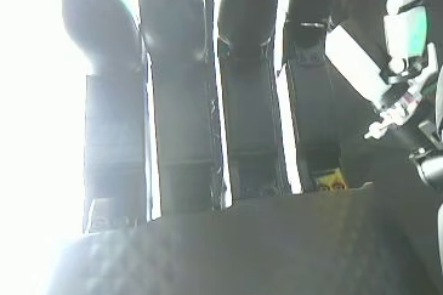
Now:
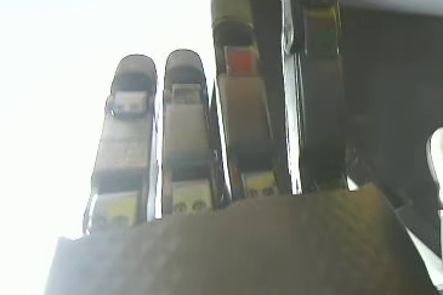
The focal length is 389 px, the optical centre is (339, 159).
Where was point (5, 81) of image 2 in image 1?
out of view
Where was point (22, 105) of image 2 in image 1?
out of view
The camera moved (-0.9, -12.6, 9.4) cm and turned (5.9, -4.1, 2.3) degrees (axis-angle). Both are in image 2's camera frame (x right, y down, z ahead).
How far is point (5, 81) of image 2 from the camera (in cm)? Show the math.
In image 1: out of view, so can't triangulate
Estimated depth ≈ 32.4 cm
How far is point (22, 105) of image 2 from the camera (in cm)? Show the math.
In image 1: out of view, so can't triangulate
Estimated depth ≈ 33.6 cm
